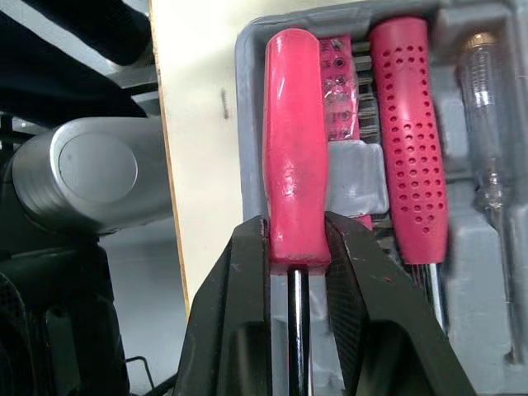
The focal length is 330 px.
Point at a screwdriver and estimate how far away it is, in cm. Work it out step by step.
Position in the image: (294, 139)
Opposite edges: (270, 213), (323, 211)
Size in the image = √((323 - 270)² + (213 - 211)²) = 53 px
Physical size ≈ 1.4 cm
Distance from the camera = focal length · physical size / size in the image = 330 · 1.4 / 53 = 8.7 cm
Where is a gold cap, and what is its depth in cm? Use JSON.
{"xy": [481, 39], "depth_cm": 13.1}
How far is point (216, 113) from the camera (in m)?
0.162
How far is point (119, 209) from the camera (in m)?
0.261
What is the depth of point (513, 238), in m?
0.124
